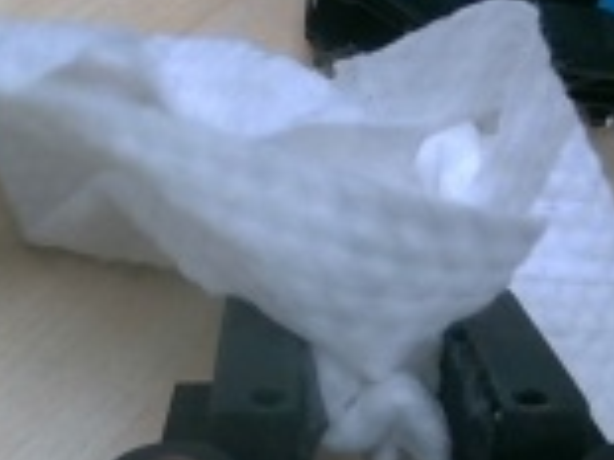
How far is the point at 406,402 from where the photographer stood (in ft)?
0.263

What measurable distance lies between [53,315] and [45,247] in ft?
0.037

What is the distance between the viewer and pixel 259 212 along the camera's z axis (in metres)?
0.076

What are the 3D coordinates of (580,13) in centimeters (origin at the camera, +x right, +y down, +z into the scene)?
(4.0, -3.1, 12.8)

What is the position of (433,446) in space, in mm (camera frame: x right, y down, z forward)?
(12, 20, 79)

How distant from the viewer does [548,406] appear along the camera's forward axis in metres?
0.070

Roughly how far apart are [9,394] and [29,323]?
0.037 ft

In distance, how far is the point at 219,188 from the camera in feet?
0.251

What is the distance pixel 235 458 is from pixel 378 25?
0.278 ft

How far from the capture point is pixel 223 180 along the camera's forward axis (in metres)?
0.077

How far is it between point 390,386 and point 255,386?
1.5cm

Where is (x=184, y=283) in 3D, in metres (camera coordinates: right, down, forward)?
(-0.019, 0.008, 0.132)

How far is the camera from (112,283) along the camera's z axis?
0.130 meters

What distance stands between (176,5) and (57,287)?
0.059 metres

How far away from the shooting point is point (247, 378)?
7.4cm

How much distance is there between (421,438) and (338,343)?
12mm

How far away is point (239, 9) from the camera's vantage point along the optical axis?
160 millimetres

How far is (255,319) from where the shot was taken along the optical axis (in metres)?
0.082

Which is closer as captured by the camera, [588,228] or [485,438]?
[485,438]
